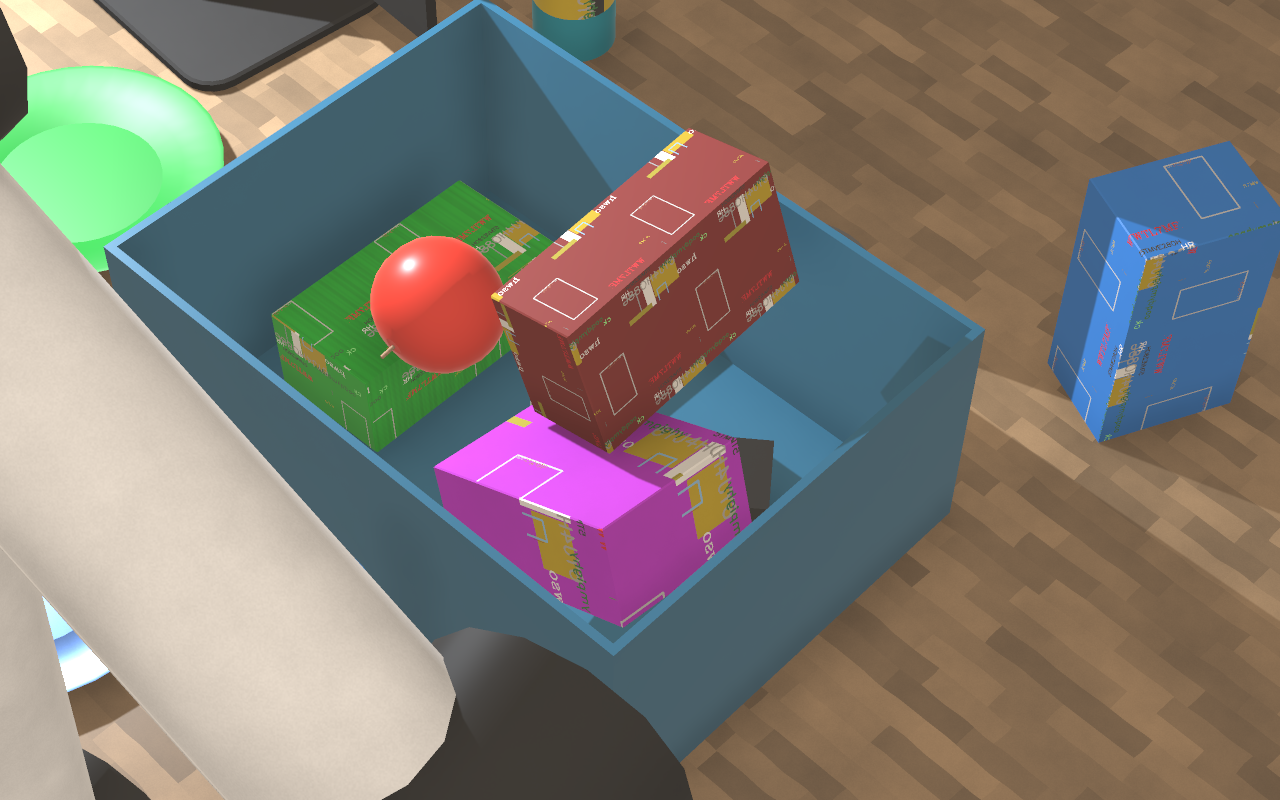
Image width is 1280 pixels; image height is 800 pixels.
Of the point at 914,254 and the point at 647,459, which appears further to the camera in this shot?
the point at 914,254

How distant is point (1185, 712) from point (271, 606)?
0.840 metres

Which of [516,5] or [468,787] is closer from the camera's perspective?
[468,787]

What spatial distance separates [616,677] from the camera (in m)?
1.216

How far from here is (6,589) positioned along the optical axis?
34.08 inches

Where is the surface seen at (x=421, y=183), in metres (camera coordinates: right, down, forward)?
(-0.142, -0.141, 1.567)

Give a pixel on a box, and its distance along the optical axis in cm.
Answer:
(648, 288), 129.6 cm

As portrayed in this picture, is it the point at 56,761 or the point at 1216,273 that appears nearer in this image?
the point at 56,761

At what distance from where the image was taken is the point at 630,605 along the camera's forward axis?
4.224 ft

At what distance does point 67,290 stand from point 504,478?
0.656 metres

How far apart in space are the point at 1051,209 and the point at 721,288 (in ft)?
1.256

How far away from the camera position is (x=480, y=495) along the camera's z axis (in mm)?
1328

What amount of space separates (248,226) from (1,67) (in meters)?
0.750

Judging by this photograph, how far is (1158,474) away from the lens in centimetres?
149.3

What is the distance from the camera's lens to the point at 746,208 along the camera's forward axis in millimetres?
1329

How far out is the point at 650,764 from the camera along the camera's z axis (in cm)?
68.3

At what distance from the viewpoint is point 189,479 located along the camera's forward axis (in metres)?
0.667

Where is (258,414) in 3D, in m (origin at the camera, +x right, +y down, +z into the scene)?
(-0.214, 0.008, 1.348)
